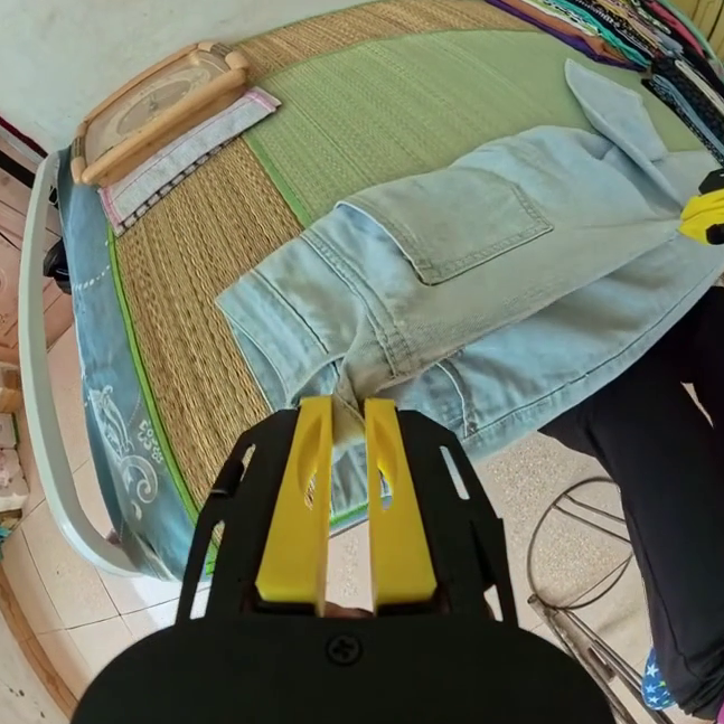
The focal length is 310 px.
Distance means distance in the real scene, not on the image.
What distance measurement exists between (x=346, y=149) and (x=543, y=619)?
1775 mm

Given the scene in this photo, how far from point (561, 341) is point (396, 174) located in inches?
16.19

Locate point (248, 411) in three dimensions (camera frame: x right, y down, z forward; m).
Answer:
(-0.171, 0.071, 0.453)

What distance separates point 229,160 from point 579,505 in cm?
166.0

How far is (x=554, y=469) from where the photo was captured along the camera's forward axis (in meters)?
1.110

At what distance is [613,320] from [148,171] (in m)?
0.995

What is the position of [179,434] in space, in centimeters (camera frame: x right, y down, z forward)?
(-29.8, 11.1, 45.2)

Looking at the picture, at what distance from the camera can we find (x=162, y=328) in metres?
0.502

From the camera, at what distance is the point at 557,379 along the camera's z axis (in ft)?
1.377

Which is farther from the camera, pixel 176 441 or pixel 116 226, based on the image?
pixel 116 226

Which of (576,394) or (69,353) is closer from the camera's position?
(576,394)

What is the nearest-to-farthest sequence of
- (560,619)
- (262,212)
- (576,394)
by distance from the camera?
(576,394)
(262,212)
(560,619)

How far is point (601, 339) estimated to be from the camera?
43.2 cm

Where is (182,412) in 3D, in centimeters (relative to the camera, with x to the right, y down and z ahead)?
(-29.4, 7.5, 46.2)

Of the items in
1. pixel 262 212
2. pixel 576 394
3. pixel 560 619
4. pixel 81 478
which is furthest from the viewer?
pixel 81 478

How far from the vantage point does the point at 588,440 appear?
523 millimetres

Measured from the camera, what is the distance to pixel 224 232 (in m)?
0.544

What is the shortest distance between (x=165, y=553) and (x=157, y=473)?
0.468 ft

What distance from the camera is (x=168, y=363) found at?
48.5cm

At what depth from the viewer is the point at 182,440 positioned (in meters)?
0.449

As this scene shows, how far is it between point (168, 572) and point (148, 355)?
0.391m

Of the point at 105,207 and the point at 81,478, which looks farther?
the point at 81,478

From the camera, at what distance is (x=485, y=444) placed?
40.8 cm
